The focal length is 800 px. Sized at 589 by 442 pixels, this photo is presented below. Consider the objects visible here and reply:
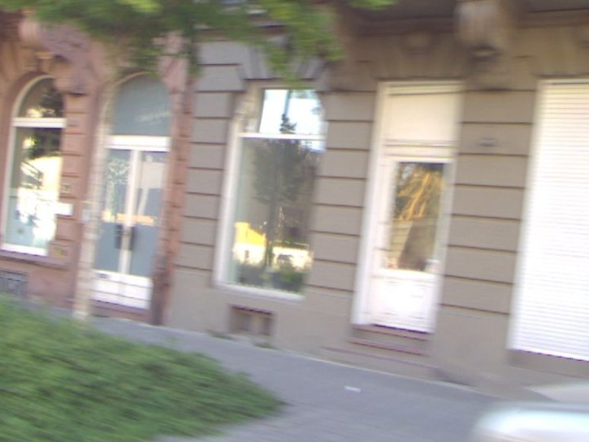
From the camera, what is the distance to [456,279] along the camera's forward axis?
34.6 ft

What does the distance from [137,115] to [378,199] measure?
15.8 feet

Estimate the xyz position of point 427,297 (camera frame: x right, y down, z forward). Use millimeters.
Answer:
(1836, 1032, 11179)

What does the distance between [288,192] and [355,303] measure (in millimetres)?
4149

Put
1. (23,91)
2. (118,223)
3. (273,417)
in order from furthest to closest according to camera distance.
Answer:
(23,91) > (118,223) > (273,417)

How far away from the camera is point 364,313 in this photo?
1153 centimetres

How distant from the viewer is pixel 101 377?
617 centimetres

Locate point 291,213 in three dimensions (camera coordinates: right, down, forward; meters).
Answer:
(-0.08, -0.13, 15.10)

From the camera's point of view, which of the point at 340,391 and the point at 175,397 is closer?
the point at 175,397

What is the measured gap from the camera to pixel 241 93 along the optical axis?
12.6 m

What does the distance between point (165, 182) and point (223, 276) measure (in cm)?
182

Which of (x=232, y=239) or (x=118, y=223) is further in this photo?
(x=118, y=223)

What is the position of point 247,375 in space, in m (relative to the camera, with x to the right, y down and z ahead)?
(-0.49, 1.55, 8.24)

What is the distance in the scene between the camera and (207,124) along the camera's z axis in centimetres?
1275

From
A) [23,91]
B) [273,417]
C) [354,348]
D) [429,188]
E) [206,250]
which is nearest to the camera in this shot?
[273,417]

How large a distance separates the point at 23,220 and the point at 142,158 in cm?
318

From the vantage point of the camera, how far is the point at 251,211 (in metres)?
14.0

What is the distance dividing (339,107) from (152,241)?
13.6ft

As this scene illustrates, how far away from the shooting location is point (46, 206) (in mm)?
15114

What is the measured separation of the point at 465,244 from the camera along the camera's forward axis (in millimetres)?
10524

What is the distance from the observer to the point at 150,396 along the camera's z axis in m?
6.31

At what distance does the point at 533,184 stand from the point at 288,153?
5.63 meters

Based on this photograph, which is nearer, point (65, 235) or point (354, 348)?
point (354, 348)
